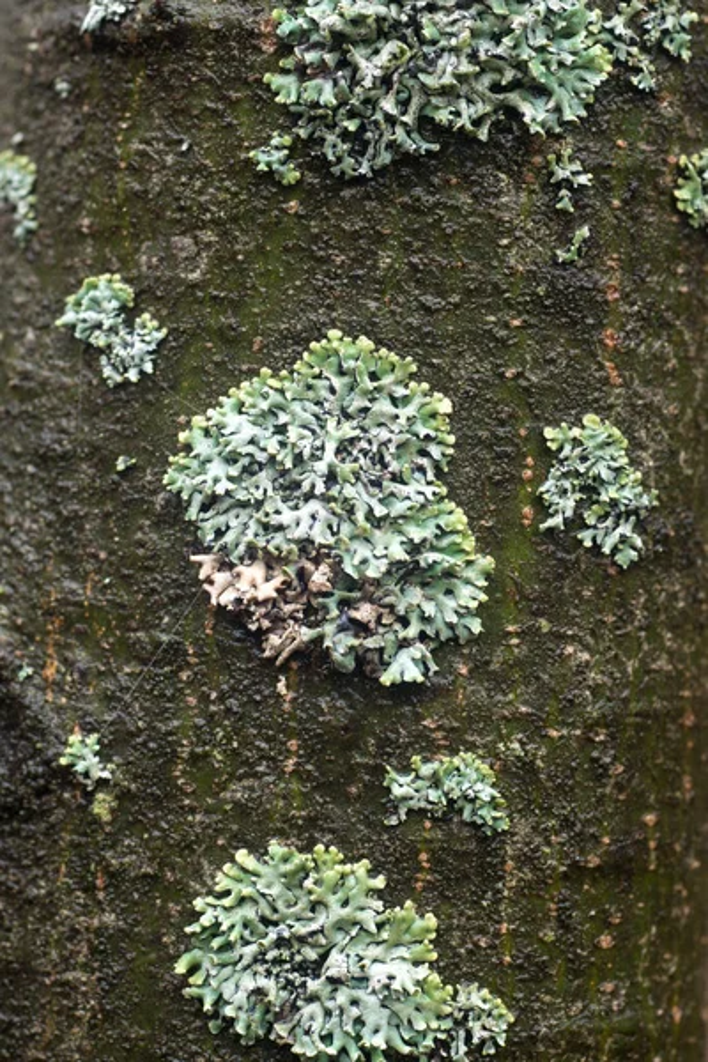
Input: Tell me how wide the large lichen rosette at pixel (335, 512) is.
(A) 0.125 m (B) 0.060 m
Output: (B)
